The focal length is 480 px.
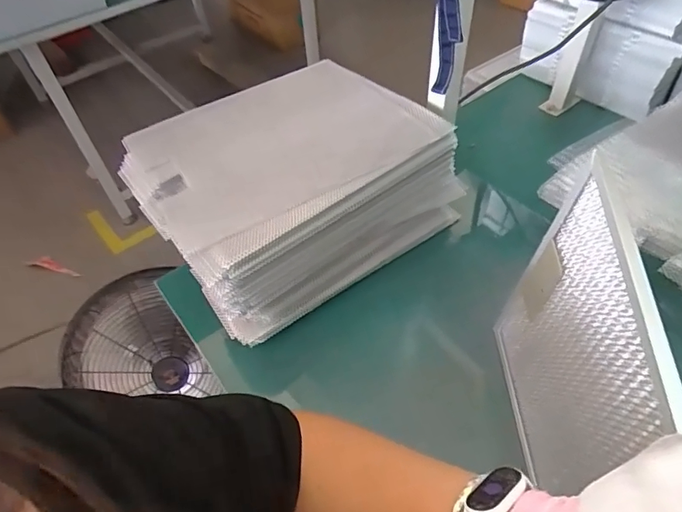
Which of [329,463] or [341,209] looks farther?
[341,209]

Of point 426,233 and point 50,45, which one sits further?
point 50,45

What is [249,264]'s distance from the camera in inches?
19.58

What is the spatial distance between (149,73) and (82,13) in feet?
3.670

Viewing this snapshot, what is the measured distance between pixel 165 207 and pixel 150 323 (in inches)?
22.31

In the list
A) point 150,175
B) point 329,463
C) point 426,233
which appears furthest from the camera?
point 426,233

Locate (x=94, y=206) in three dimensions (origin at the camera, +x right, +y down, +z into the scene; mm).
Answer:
(-869, -174, 1681)

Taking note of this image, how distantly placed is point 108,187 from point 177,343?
826 millimetres

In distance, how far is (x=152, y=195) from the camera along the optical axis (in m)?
0.584

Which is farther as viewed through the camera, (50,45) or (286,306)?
(50,45)

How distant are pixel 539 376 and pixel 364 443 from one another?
0.306 m

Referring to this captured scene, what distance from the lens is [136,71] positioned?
7.549ft

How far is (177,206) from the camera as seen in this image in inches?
23.56

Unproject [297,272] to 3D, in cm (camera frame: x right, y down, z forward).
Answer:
(-5.0, 1.9, 55.1)

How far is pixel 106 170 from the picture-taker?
169.0cm

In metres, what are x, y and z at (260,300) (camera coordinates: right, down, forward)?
(-0.091, 0.050, 0.535)

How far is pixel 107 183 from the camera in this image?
165.3cm

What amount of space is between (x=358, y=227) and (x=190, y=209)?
0.219 meters

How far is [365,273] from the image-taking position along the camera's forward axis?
64.4 centimetres

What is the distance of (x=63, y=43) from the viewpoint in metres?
2.327

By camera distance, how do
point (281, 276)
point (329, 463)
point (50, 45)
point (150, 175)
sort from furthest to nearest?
1. point (50, 45)
2. point (150, 175)
3. point (281, 276)
4. point (329, 463)

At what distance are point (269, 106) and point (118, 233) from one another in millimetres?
1303

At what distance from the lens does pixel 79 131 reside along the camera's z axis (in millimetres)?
1581
